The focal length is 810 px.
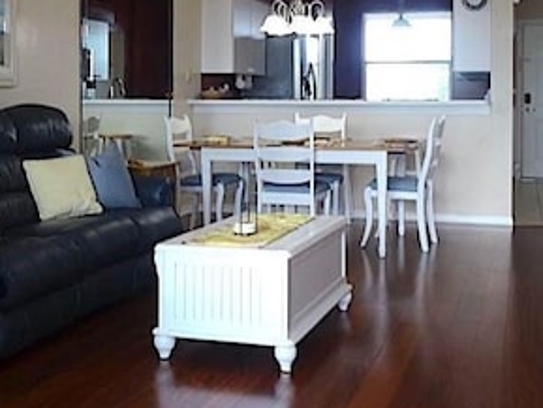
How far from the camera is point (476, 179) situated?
269 inches

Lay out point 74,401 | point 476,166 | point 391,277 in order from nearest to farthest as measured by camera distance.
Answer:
point 74,401
point 391,277
point 476,166

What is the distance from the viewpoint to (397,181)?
573 centimetres

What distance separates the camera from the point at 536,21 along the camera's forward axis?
10.1 metres

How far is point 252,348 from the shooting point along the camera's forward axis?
3.48 metres

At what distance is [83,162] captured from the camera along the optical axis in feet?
14.4

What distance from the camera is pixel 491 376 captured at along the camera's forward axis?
312 centimetres

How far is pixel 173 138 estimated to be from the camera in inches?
251

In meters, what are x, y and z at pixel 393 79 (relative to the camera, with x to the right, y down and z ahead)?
(1.68, -1.72, 11.12)

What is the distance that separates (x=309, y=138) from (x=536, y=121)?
18.8 feet

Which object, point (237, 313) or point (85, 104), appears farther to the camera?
point (85, 104)

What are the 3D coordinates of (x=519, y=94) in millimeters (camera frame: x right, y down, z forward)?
(3149, -1394, 10295)

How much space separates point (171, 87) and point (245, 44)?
1.24m

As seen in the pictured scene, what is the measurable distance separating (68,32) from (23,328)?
2.61 meters

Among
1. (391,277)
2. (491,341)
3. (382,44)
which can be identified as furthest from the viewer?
(382,44)

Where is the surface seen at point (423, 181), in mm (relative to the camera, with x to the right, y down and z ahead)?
(1054, -164, 5671)

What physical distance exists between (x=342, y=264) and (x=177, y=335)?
3.59ft

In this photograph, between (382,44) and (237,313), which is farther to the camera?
(382,44)

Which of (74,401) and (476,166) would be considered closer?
(74,401)

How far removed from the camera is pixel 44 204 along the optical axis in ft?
13.3

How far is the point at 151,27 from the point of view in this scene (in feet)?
21.1

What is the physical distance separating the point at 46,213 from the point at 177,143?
2212 millimetres

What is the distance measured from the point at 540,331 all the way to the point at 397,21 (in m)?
7.71
